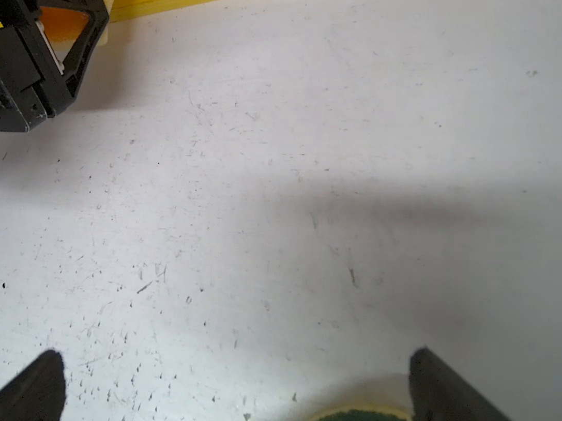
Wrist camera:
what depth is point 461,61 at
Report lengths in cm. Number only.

18.3

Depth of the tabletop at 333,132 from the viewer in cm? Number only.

19.4

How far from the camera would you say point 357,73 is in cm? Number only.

19.7

